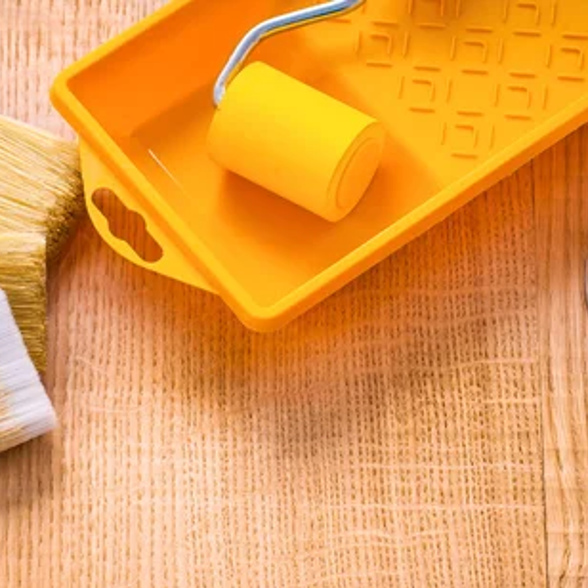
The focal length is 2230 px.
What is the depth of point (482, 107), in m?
0.779
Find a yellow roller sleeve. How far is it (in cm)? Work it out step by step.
Pixel: (296, 142)
Edges: (222, 102), (371, 180)
Apparent span = sqrt((371 - 222)**2 + (180 - 102)**2) = 168 px
Real span ~ 5.6 cm
Distance from the camera = focal length * real span / apparent span = 2230 * 5.6 / 168 = 74.3 cm
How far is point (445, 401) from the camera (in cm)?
75.8
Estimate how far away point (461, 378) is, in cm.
76.1
